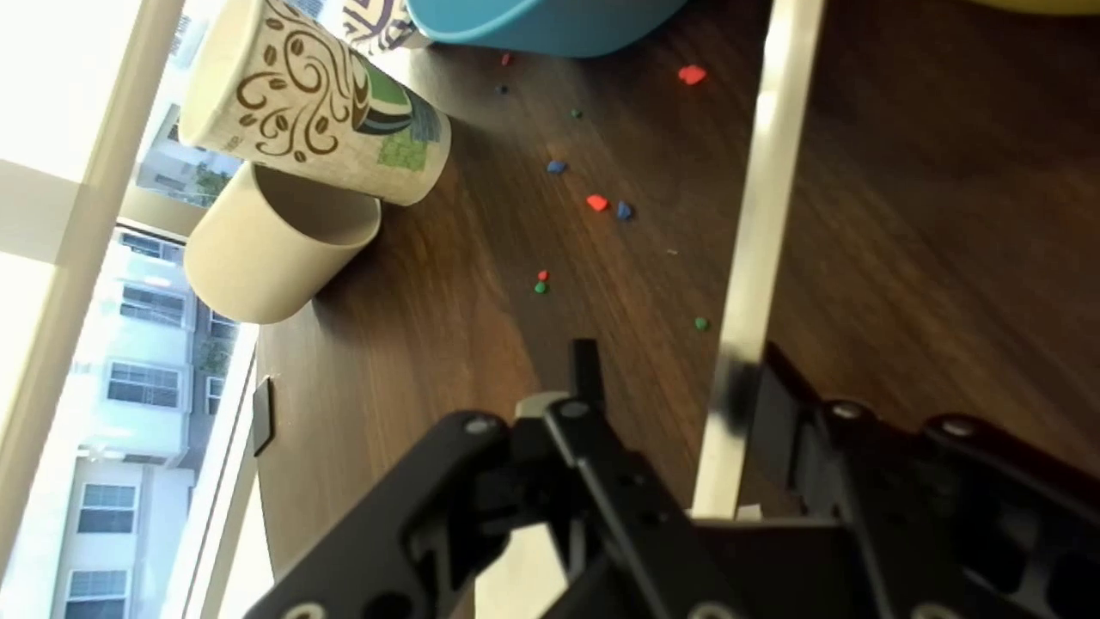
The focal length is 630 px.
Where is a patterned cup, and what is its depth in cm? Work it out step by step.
Pixel: (292, 106)
Edge pixels: (302, 175), (341, 41)
Size in the image = sqrt((341 - 302)^2 + (175 - 41)^2) = 140 px
Actual size: about 6.6 cm
Depth = focal length * actual size / size in the image = 630 * 6.6 / 140 = 29.7 cm
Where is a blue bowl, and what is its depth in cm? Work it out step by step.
Pixel: (574, 28)
Edge pixels: (419, 28), (653, 28)
Size in the image = 653 - 419 = 234 px
Actual size: about 9.1 cm
Depth = focal length * actual size / size in the image = 630 * 9.1 / 234 = 24.5 cm
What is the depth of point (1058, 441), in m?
0.135
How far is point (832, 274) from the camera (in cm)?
17.8
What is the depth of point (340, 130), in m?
0.298
